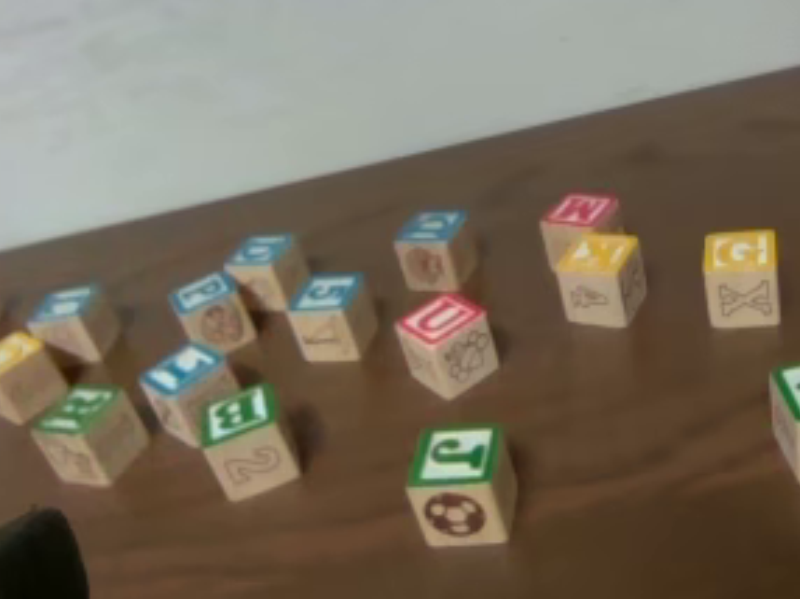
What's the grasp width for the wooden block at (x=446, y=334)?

Approximately 4.0 centimeters

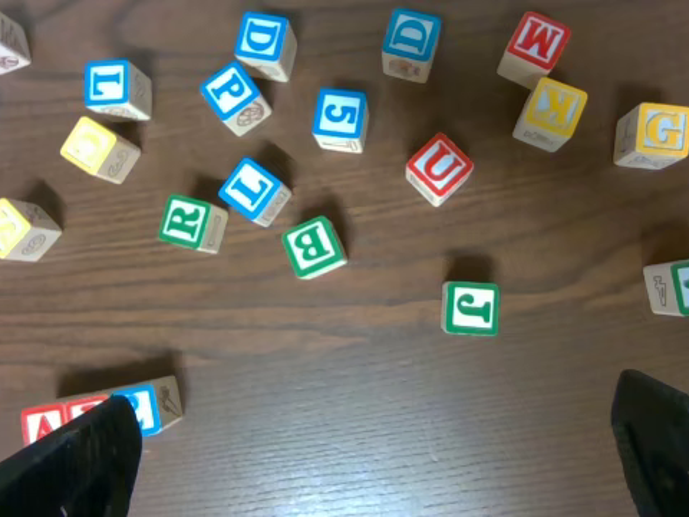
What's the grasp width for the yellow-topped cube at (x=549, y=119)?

Approximately 3.2 centimeters

